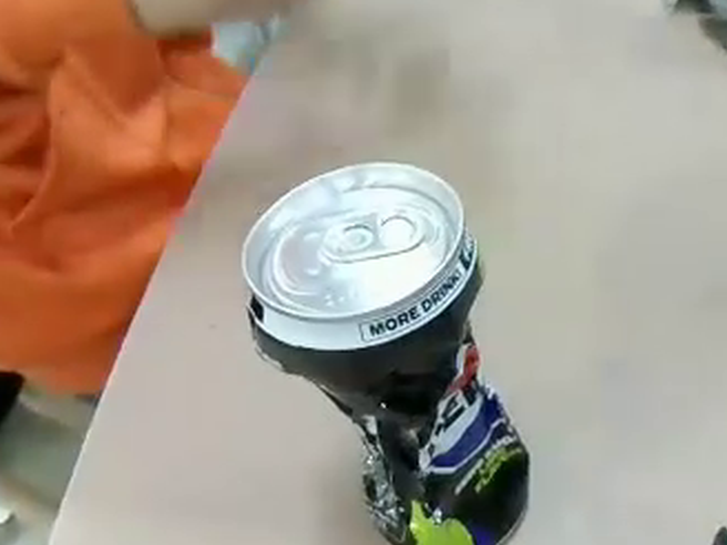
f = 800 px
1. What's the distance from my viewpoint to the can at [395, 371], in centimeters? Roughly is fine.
18
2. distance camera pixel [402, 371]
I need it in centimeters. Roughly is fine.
18
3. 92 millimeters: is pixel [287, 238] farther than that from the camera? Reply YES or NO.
YES.
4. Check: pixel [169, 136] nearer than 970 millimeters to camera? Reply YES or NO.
YES.
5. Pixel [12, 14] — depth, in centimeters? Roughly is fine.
31
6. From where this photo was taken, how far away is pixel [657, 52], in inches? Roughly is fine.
18
